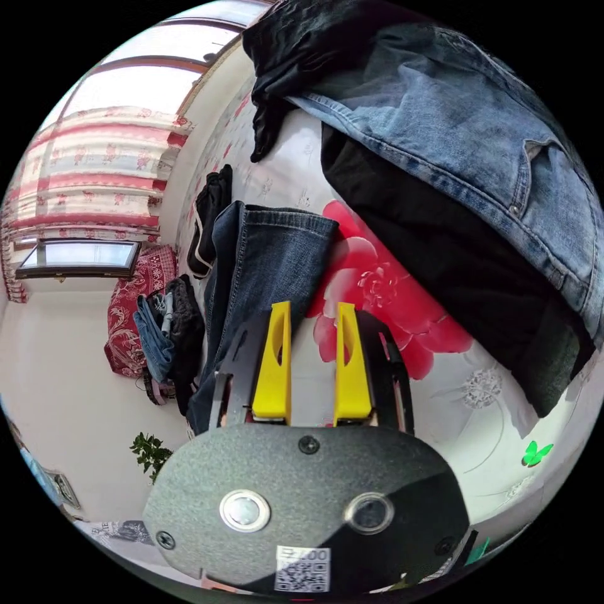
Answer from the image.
Estimate how far from the lens the point at 227,185 is. Report lengths in mm.
490
What's the distance to the point at 309,440 from the camera position (mm)?
47
Where along the depth axis is the point at 369,307, counting from the camera (mm)?
192
Check the photo: how much farther is the point at 174,410 than the point at 397,303 (mm)?
990
Would you say the point at 195,165 or the point at 418,379 is farther from the camera?
point at 195,165
